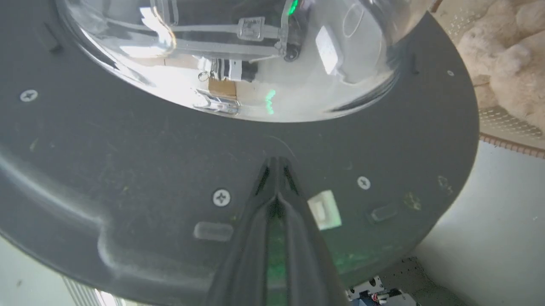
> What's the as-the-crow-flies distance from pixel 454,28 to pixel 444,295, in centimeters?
About 53 cm
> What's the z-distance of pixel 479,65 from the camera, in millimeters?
About 311 mm
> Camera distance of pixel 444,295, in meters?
About 0.42 m
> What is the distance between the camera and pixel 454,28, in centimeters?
About 34 cm
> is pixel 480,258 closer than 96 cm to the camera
Yes
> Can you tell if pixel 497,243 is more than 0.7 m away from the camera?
No
